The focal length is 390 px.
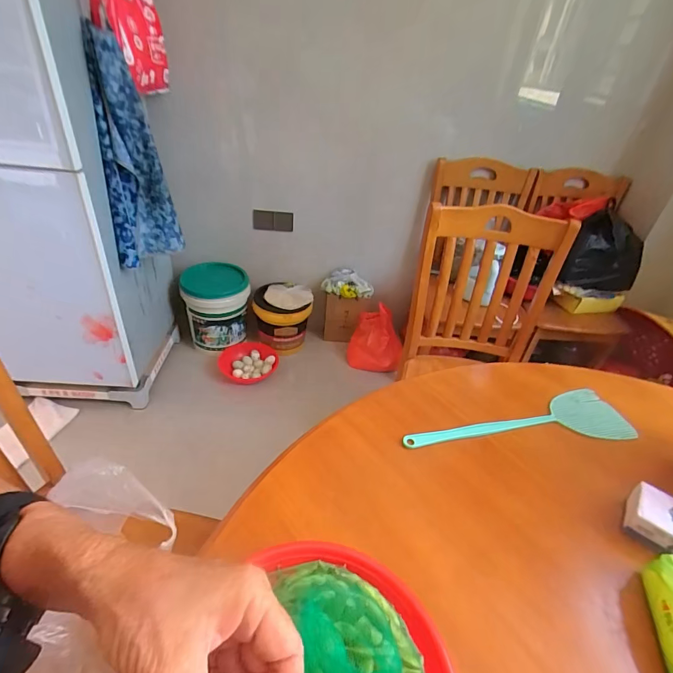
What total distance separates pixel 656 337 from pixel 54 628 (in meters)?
2.167

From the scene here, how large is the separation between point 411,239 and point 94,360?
1.427m

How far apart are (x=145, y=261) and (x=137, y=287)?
119 mm

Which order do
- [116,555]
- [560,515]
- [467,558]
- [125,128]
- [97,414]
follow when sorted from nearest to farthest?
[116,555]
[467,558]
[560,515]
[125,128]
[97,414]

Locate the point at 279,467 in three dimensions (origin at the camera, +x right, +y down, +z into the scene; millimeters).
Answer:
(-77, 178, 536)

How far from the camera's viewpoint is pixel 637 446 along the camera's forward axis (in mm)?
642

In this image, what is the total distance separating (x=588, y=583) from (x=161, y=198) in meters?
1.384

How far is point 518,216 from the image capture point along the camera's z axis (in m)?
1.100

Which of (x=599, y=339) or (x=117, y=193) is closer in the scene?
(x=117, y=193)

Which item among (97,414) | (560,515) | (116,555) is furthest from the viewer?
(97,414)

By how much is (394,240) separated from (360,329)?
47.0 centimetres

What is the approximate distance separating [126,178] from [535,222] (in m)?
1.195

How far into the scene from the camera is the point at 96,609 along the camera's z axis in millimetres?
187

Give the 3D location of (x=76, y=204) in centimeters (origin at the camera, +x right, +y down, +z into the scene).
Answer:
(-68.0, -34.6, 103.4)

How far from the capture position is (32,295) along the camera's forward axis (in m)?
1.191

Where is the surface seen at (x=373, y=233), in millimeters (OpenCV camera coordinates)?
(180, -499, 1906)

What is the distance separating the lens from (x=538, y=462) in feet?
1.959

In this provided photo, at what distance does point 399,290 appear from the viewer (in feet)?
6.498

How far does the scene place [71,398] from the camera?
1489 mm

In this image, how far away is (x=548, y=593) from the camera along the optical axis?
448mm

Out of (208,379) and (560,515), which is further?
(208,379)

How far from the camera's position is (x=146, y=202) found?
1.272 m

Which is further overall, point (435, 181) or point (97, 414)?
point (435, 181)
